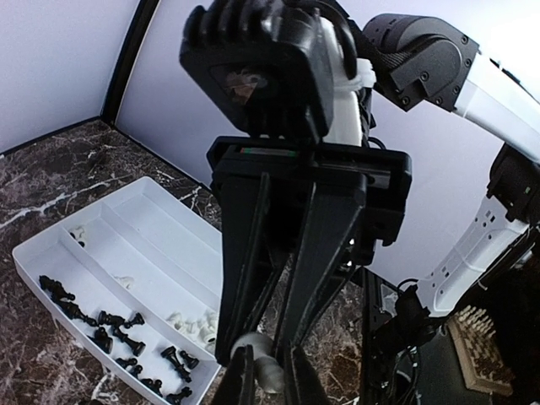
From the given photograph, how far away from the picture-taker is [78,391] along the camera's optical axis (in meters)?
0.209

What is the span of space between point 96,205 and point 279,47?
38.8 centimetres

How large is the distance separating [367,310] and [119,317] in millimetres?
457

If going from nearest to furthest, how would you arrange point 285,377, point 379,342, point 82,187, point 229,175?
1. point 285,377
2. point 229,175
3. point 82,187
4. point 379,342

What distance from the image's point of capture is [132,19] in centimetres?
50.3

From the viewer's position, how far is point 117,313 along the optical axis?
0.983 ft

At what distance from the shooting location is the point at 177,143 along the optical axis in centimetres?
63.1

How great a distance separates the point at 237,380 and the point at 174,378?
10.63 inches

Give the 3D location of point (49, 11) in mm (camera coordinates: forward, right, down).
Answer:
(300, -339, -306)

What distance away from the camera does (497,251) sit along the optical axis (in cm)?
28.9

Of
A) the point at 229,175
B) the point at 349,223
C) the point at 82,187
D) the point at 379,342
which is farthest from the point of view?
the point at 379,342

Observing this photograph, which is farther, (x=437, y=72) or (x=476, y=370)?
(x=476, y=370)

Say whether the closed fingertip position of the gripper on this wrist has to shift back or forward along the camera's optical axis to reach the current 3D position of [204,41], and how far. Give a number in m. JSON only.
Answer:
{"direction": "back", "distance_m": 0.030}

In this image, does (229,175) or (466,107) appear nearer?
(229,175)

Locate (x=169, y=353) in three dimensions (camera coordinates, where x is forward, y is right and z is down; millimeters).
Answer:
(285, -105, 168)

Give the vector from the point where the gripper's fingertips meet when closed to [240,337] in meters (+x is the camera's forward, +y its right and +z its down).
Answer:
(0.013, -0.011, -0.001)

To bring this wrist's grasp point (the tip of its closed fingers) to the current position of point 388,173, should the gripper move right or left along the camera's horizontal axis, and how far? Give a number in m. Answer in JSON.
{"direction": "right", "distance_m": 0.054}

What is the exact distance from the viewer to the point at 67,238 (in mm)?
310

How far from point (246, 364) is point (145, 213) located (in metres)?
0.405

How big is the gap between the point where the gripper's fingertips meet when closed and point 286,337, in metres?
0.010

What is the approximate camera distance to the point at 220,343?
0.107 m

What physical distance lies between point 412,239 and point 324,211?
1.926ft

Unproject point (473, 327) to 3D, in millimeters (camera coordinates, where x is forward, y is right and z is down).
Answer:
(648, 628, 369)

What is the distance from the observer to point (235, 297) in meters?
0.111

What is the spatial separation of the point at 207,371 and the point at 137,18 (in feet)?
2.172

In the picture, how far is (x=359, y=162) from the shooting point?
0.414 feet

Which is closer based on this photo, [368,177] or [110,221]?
[368,177]
